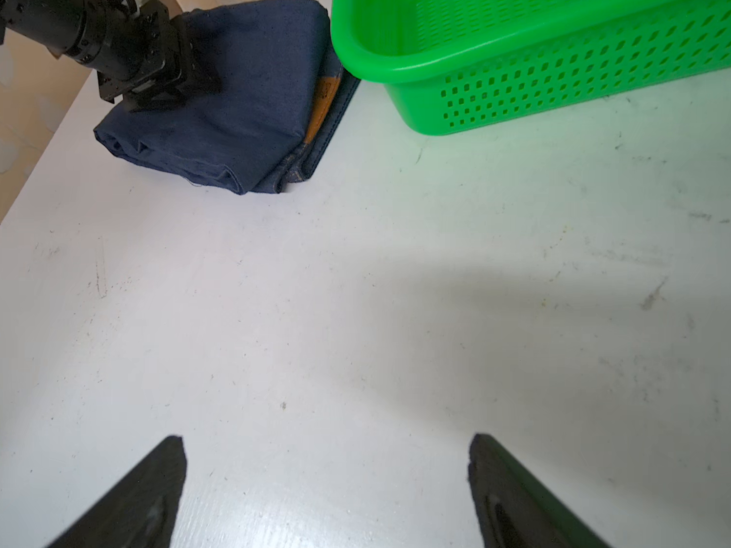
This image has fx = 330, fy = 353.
what's the side-to-side gap from the fingers to the green plastic basket at 479,55 Answer: Right 8.3 cm.
in gripper-cam coordinates, is the green plastic basket at 479,55 an up move or a down move? Answer: Up.
if the hand moves 30 cm straight ahead, does it still fall short of the green plastic basket at 479,55
(Y/N) Answer: N.
